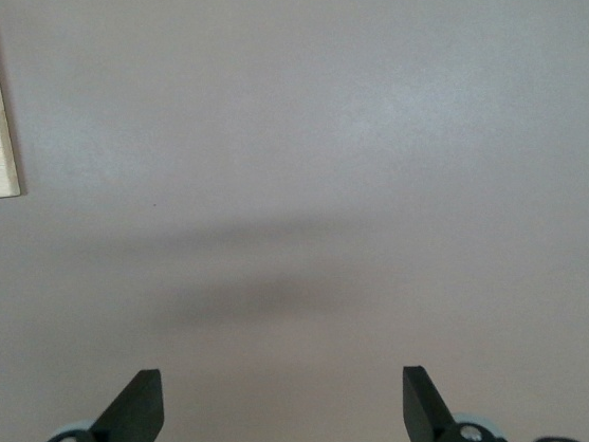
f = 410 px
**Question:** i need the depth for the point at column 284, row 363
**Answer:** approx. 0.557 meters

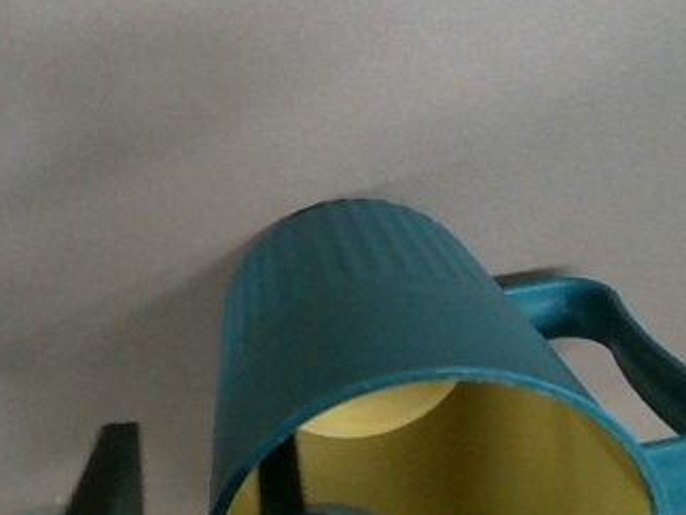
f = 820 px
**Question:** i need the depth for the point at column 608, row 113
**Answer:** approx. 0.225 meters

